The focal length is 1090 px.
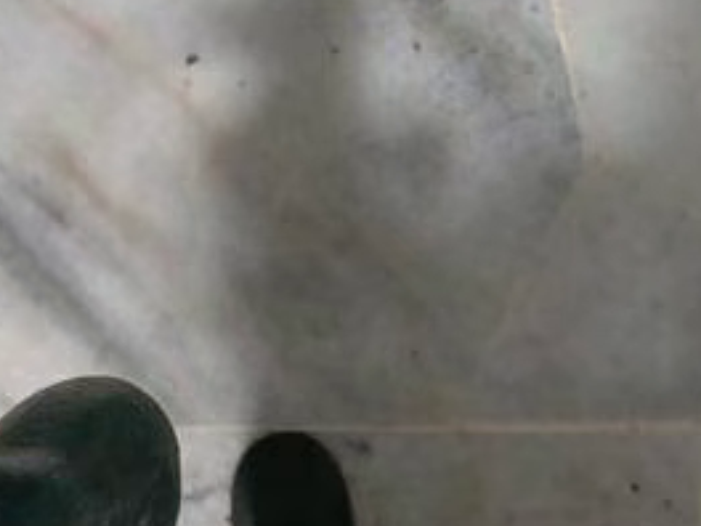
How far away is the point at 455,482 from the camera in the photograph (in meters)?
0.632

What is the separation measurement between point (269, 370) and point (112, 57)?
206 millimetres

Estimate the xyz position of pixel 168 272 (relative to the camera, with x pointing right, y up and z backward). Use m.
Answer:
(-0.105, -0.006, -0.643)

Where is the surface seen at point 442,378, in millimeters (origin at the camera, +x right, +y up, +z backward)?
(55, -69, -639)

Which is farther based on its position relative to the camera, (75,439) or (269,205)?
(269,205)

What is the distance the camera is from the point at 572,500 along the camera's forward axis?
2.074ft

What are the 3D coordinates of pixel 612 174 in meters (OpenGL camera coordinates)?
(0.162, 0.055, -0.658)

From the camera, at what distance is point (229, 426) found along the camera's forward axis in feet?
2.075

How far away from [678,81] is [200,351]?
337mm

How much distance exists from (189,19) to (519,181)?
8.60 inches

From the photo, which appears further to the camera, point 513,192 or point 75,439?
point 513,192

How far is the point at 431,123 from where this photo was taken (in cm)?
65.8

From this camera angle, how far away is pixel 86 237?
645 millimetres

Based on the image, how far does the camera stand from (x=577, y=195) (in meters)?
0.656

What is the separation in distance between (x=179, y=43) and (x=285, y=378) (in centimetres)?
20.8

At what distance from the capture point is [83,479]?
0.080 metres

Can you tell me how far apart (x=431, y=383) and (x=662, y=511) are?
0.529 feet

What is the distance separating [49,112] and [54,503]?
0.607 meters

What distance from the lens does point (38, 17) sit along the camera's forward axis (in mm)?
660

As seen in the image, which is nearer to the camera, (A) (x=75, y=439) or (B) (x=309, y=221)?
(A) (x=75, y=439)

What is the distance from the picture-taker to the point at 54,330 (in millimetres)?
638
